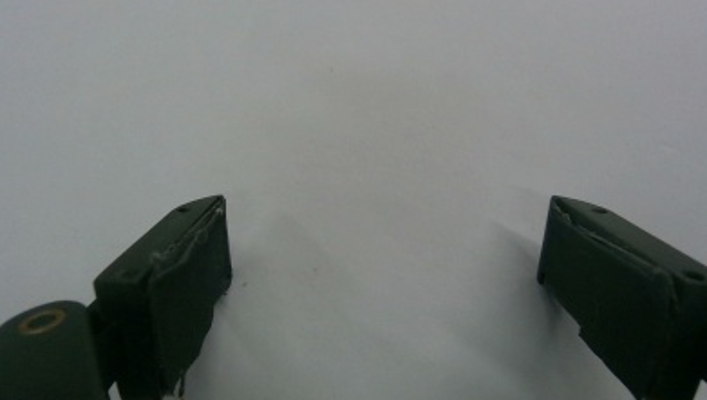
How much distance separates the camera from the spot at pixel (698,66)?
around 5.6 inches
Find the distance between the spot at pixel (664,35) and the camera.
around 5.9 inches
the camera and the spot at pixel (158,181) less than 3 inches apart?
no
